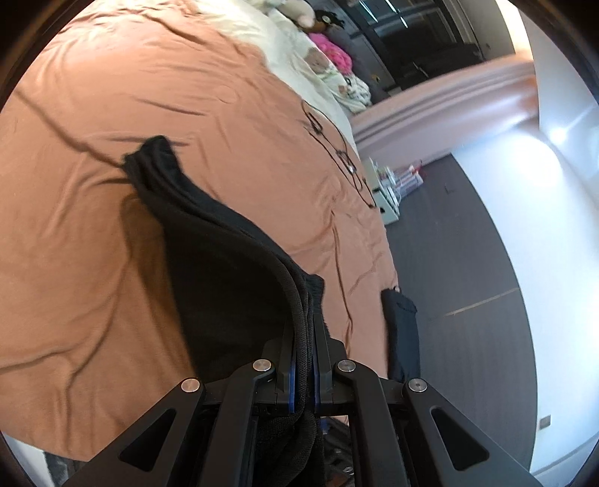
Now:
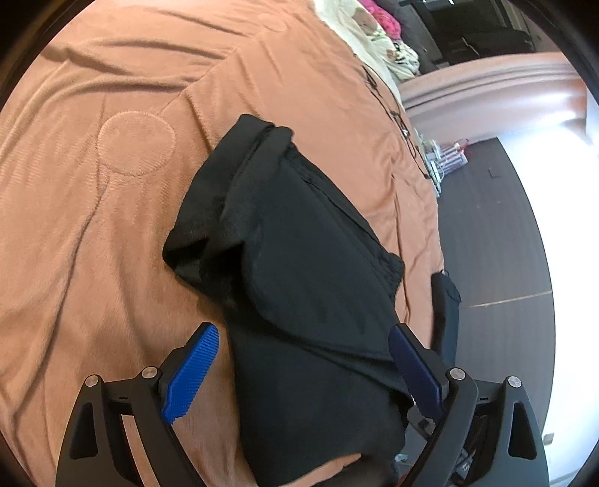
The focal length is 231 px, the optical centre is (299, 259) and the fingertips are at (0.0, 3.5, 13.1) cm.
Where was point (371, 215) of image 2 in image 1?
[305, 250]
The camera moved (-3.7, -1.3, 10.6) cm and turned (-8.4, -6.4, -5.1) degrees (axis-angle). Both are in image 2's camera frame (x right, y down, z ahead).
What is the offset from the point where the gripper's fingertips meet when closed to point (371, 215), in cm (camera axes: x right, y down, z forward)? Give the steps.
Same point in image 1: (305, 250)
Lens distortion: too large to triangulate
Estimated depth ≈ 31.7 cm
Right of the camera ≈ 10.4 cm
Down from the camera ≈ -6.2 cm
Offset = (right, down, depth) − fingertips = (10.4, -6.2, 31.7) − (0.0, 3.5, 13.1) = (10.4, -9.7, 18.6) cm
Between the fingers? no
